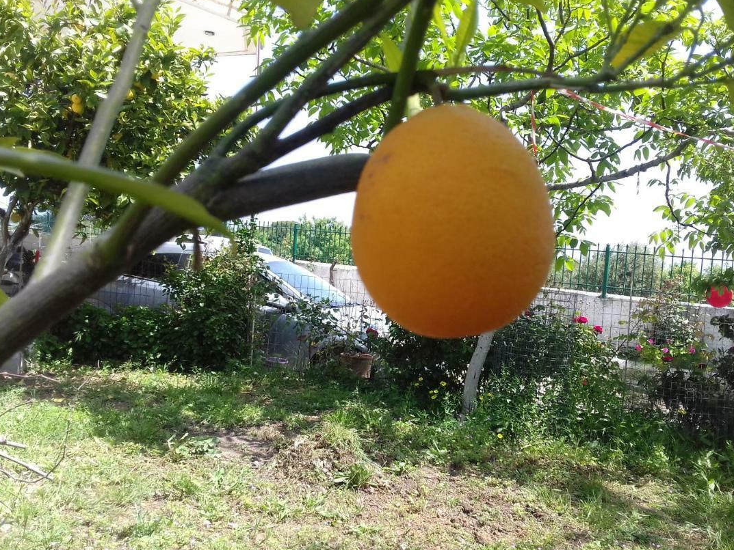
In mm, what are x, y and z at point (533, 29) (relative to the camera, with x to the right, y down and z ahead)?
(1422, -2098, 5085)

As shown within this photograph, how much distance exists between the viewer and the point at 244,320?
23.9 ft

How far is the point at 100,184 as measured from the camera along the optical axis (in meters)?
0.28

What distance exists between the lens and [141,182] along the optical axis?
28 centimetres

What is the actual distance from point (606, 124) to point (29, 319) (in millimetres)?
5496

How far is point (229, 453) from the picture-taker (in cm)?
465

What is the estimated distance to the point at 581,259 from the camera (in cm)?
657

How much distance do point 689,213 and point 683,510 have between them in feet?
8.43

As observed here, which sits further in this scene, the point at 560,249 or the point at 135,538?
the point at 560,249

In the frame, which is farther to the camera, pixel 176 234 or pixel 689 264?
pixel 689 264

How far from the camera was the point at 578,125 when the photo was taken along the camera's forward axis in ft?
17.0

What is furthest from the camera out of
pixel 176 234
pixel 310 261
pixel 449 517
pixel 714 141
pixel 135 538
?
pixel 310 261

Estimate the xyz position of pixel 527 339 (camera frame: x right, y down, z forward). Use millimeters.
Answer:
(1551, 626, 5800)

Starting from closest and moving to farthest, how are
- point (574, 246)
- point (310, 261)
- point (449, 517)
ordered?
1. point (449, 517)
2. point (574, 246)
3. point (310, 261)

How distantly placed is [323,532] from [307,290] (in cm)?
444

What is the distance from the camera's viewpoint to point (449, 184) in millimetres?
390

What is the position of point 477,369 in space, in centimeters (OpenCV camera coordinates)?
(99, 86, 544)

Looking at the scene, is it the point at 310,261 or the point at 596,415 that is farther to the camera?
the point at 310,261

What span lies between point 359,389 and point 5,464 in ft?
10.6

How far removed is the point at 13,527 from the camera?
10.9 feet

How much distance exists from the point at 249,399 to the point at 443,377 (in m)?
1.95

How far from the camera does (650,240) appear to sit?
5.90 m

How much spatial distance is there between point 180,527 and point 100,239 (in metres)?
3.59
